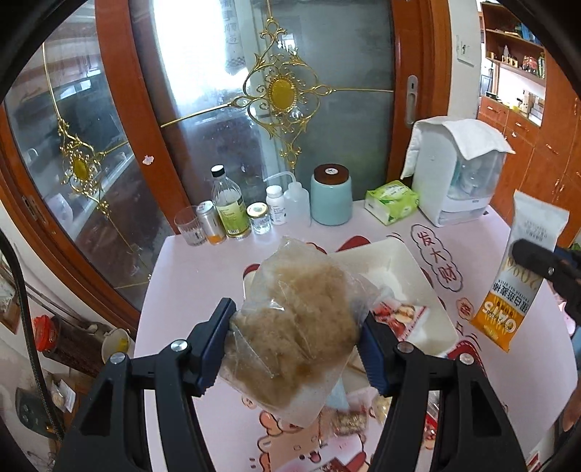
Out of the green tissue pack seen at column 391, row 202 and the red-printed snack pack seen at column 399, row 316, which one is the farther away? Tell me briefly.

The green tissue pack is the farther one.

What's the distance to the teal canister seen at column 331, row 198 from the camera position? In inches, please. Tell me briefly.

Approximately 20.3 inches.

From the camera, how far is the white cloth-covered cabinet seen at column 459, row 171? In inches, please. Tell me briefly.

Depth: 16.1 inches.

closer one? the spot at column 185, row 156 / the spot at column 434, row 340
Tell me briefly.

The spot at column 434, row 340 is closer.

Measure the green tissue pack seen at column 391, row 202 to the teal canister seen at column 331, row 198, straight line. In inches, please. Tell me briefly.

It comes to 6.4 inches.

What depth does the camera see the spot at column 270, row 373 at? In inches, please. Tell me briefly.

It's roughly 3.4 inches from the lens.

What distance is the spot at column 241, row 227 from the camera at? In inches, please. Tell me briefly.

Around 22.0 inches.

